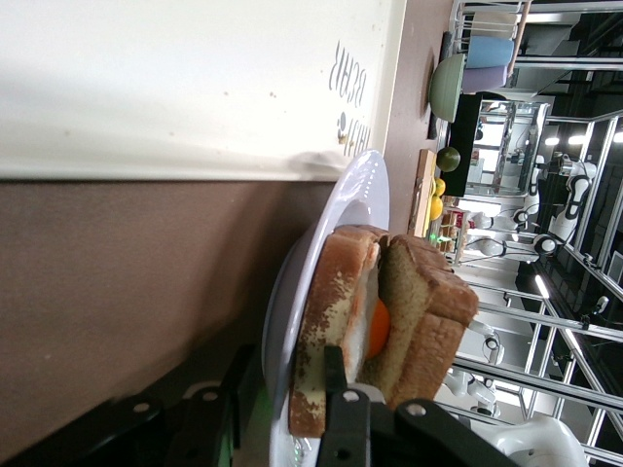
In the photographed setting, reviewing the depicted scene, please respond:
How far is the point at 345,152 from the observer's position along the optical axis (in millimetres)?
282

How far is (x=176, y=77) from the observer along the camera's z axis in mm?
110

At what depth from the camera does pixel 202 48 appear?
11.8 centimetres

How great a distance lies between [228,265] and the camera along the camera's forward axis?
157mm

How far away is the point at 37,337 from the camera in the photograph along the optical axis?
8.5 centimetres

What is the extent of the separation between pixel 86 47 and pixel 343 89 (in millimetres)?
193

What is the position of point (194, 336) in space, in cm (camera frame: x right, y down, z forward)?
(-4.6, 3.8, 14.4)

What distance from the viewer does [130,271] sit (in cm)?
10.8

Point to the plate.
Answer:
[356, 189]

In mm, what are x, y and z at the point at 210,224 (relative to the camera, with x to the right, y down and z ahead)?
(-39, -5, 141)

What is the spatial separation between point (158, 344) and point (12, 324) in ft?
0.16

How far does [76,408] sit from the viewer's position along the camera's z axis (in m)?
0.10

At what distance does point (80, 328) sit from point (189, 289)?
0.141 ft

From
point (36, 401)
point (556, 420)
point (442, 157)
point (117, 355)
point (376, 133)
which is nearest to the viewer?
point (36, 401)

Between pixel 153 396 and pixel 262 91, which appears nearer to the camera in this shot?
pixel 153 396

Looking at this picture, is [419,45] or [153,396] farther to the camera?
[419,45]

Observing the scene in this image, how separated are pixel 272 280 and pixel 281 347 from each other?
57 mm

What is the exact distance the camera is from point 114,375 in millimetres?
109
